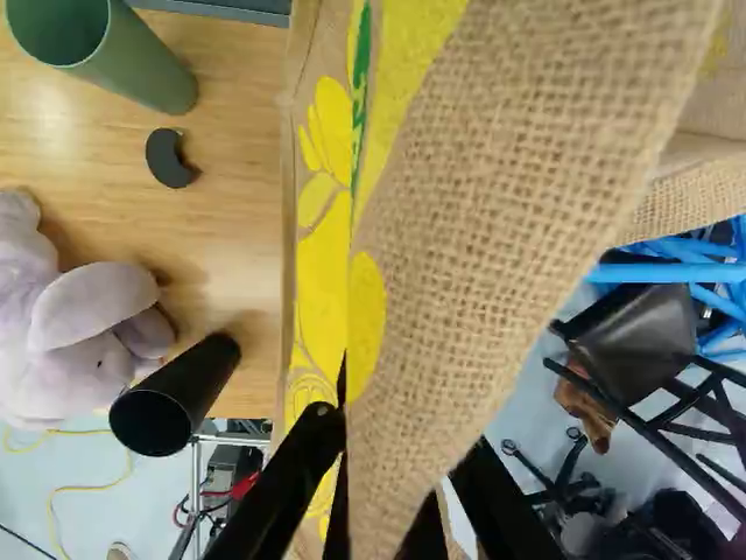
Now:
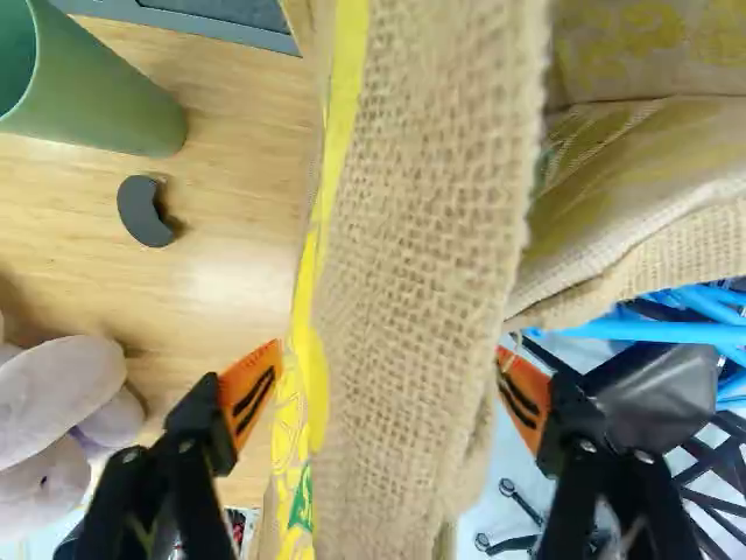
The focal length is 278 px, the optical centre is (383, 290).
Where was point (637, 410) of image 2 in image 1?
[619, 351]
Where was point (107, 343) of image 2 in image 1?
[142, 270]
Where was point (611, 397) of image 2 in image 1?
[592, 340]
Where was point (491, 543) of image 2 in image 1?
hidden
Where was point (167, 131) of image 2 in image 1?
[184, 91]
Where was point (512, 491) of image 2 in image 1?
[514, 450]
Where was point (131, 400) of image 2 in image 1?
[162, 321]
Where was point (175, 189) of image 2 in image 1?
[190, 140]
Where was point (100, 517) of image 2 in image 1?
on the gripper
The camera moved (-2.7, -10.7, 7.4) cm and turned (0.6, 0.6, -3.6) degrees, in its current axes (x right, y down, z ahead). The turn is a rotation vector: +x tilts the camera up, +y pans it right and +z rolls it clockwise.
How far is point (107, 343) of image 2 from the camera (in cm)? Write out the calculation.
Match in image 1: (142, 270)
Lens distortion: small
Without the rotation = (142, 270) rotated by (-0.6, -0.6, 3.6) degrees = (139, 257)
Parallax in y = 257 - 343 = -86 px
Pixels from centre = 257 - 290 = -33 px
Depth = (focal length * move down - pixels from centre * move ahead) / parallax = (278 * (-10.7) - (-33) * 7.4) / (-86) = (-2974.6 - (-244.2)) / (-86) = -2730.4 / (-86) = 31.7 cm
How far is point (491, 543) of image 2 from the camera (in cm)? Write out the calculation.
Match in image 1: hidden, so can't triangulate
Depth: about 149.0 cm
